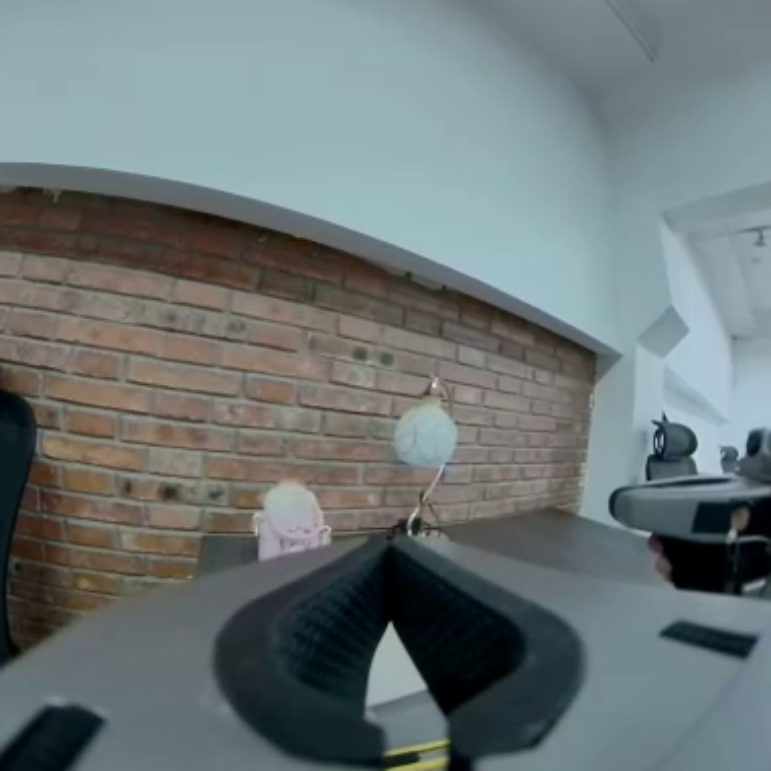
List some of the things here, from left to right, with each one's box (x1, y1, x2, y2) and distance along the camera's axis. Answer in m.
1. pink plush toy: [254, 481, 331, 560]; 0.472 m
2. white desk lamp: [394, 377, 459, 536]; 0.585 m

